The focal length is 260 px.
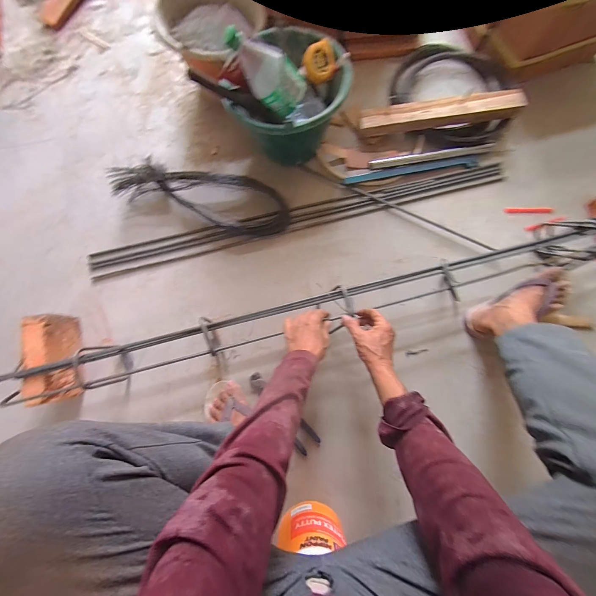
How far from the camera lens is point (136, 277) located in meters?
0.681

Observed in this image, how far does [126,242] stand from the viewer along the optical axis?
707 mm

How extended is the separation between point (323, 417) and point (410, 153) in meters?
0.740

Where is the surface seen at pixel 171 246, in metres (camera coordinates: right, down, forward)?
(-0.339, -0.138, 0.689)

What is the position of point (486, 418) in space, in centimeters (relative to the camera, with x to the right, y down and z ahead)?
(44.2, 28.3, 60.1)

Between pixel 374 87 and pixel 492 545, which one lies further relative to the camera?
pixel 374 87

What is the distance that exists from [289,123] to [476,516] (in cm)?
67.5

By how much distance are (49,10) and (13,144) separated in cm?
46.9

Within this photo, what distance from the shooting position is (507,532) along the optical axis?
249mm

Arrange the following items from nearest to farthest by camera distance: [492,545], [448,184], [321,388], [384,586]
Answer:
[492,545] → [384,586] → [321,388] → [448,184]

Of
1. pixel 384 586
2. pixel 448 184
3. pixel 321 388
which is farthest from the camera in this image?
pixel 448 184

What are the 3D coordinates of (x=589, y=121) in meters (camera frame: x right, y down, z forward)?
(0.777, -0.471, 0.684)

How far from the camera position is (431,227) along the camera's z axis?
698 millimetres

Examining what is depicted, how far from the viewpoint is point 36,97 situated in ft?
2.572

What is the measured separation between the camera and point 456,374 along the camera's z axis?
0.620 m

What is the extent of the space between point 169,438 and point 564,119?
1.168 m

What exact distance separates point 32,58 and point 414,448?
1.448 metres

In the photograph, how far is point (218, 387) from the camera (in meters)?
0.613

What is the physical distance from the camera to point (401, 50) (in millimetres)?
756

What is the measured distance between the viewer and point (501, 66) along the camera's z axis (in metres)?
0.705

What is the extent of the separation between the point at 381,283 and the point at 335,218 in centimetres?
23.3

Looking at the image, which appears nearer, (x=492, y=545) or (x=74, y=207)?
(x=492, y=545)

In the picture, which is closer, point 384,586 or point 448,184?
point 384,586
